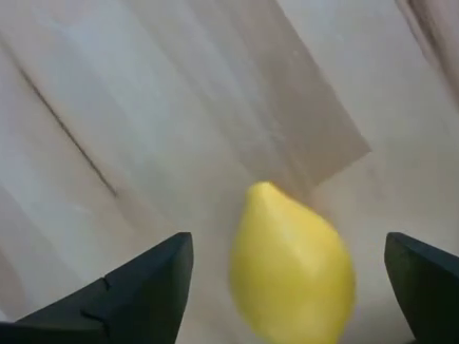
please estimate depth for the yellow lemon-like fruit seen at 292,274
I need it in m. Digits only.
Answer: 0.105
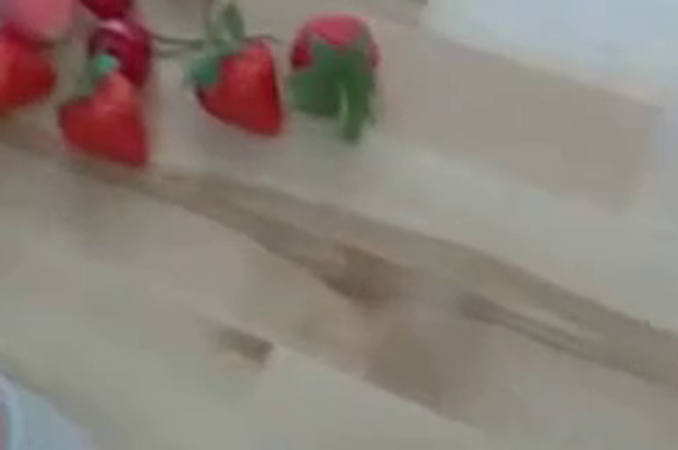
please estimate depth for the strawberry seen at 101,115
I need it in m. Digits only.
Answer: 0.328
